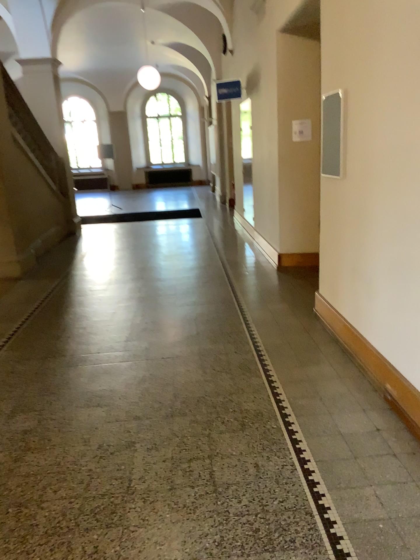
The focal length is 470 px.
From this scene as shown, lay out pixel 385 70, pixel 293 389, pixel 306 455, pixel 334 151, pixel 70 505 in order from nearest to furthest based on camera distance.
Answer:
1. pixel 70 505
2. pixel 306 455
3. pixel 385 70
4. pixel 293 389
5. pixel 334 151

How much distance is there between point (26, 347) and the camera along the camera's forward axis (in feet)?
12.6

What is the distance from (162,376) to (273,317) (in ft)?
4.46

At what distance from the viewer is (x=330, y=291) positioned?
12.2 feet

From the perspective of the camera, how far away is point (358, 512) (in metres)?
1.94

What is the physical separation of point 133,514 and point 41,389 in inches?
55.6

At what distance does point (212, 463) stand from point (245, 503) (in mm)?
315

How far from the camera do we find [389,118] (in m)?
2.50

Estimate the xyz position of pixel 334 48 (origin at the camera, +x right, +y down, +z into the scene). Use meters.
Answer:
(0.90, -1.62, 3.33)

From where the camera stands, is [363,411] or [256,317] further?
[256,317]

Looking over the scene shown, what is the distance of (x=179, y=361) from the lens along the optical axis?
11.4 ft

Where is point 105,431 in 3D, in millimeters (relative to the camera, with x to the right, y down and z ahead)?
(-587, 886, 2625)

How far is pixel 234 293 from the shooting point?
16.1 feet

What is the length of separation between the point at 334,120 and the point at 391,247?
124cm

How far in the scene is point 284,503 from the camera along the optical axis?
2.01 meters

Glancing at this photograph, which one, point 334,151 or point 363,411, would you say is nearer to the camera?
point 363,411

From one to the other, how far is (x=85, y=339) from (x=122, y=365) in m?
0.67

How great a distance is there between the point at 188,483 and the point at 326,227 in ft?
7.36

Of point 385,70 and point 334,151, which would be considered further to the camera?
point 334,151

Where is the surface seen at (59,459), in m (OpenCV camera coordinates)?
(-0.77, 0.96, 2.40)

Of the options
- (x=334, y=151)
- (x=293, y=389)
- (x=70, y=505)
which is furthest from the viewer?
(x=334, y=151)

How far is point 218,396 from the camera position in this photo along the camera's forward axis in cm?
294

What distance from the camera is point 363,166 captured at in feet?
9.66
